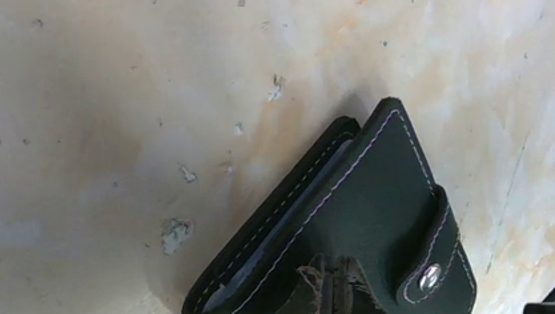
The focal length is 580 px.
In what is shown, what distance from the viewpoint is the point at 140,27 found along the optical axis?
11.8 centimetres

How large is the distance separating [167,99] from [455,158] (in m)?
0.12

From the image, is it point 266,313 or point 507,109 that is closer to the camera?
point 266,313

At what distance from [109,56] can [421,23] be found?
0.329 feet

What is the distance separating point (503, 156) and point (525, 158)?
0.075ft

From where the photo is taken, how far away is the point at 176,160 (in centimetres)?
13.1

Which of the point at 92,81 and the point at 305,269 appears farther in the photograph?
the point at 305,269

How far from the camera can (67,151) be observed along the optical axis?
115 millimetres

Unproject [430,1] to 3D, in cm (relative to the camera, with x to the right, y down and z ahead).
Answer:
(4.8, -4.8, 17.7)

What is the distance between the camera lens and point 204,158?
13.6 centimetres

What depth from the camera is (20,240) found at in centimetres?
11.3

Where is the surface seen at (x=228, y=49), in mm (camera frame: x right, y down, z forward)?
(-11, -24, 133)

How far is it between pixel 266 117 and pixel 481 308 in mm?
171

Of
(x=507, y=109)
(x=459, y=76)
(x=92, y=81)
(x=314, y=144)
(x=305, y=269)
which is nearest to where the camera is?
(x=92, y=81)

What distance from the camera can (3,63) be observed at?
0.10m

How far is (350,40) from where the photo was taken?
0.519ft

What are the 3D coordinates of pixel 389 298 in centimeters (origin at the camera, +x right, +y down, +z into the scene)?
(3.5, 4.4, 17.3)

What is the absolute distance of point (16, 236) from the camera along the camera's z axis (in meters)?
0.11

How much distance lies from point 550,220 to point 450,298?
0.415 ft

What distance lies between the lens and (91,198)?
4.74 inches

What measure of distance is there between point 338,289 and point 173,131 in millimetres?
50

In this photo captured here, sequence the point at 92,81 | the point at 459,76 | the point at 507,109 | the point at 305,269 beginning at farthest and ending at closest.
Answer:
the point at 507,109
the point at 459,76
the point at 305,269
the point at 92,81

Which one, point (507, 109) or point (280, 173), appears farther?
point (507, 109)
